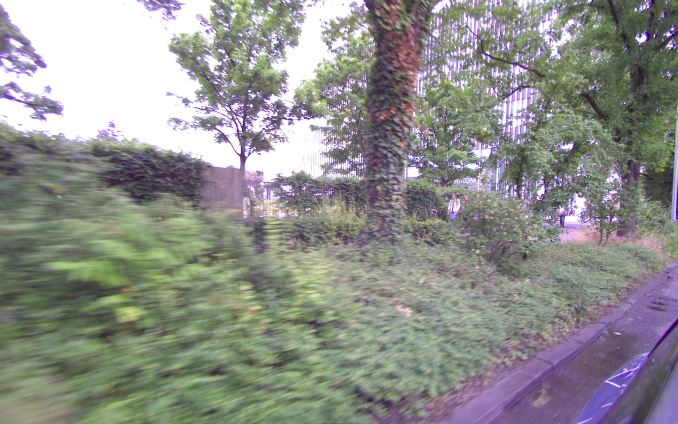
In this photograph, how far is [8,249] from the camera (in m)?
1.67

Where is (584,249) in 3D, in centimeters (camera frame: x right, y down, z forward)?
(599, 97, 840)

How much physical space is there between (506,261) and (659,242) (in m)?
8.41

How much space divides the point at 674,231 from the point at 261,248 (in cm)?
1602

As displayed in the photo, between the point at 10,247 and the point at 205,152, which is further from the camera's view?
the point at 205,152

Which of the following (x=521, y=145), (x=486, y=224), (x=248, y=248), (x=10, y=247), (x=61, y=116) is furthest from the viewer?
(x=61, y=116)

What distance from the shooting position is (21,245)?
5.23 feet

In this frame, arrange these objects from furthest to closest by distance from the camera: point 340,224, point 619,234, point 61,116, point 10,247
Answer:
point 61,116
point 619,234
point 340,224
point 10,247

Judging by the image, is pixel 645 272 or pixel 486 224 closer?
pixel 486 224

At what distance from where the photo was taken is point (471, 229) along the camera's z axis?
5848 mm

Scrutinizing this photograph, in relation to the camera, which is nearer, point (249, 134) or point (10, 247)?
point (10, 247)

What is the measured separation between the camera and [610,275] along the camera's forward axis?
607 centimetres

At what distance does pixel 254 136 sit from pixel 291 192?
9.84 feet

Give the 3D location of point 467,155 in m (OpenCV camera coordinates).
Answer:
(8.20, -3.09, 21.60)

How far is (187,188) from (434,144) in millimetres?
18041

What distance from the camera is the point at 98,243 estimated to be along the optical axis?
166 centimetres

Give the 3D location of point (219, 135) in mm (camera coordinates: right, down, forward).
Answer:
(-4576, -2751, 13892)

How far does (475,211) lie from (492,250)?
26.3 inches

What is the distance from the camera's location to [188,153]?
1014cm

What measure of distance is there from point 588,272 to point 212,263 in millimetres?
6407

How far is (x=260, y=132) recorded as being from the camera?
15.0 metres

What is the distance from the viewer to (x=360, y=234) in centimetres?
522

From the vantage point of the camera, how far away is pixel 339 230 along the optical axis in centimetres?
869
